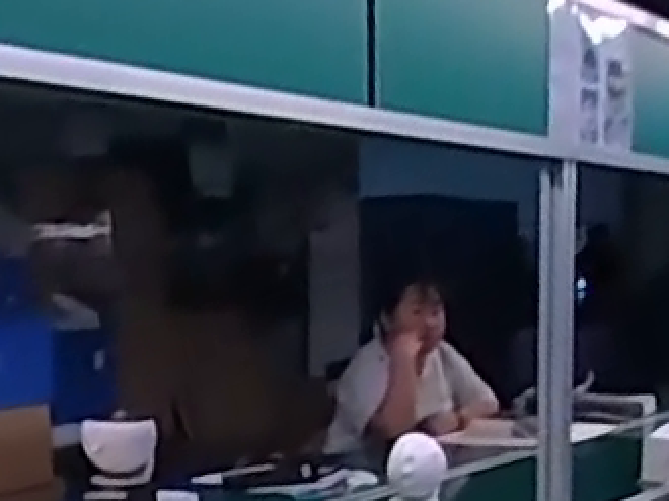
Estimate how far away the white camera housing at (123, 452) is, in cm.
188.3
